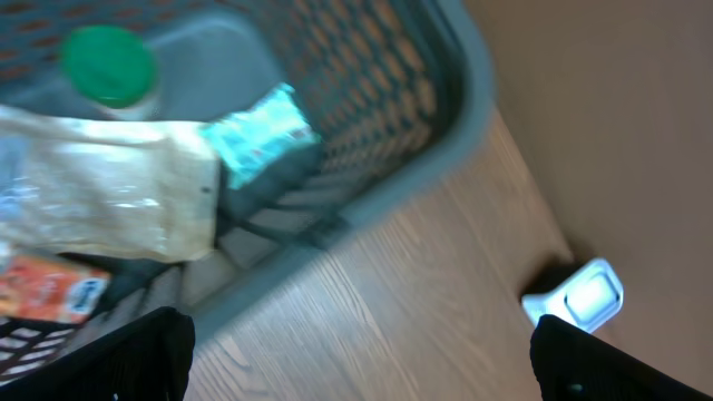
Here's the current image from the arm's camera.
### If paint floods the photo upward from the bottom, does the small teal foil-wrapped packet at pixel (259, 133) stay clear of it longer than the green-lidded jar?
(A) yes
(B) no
B

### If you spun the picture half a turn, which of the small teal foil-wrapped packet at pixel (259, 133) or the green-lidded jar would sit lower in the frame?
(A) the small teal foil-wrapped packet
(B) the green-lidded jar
B

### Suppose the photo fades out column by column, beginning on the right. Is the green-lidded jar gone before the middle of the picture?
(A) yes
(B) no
B

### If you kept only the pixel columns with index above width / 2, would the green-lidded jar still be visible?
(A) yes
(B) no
B

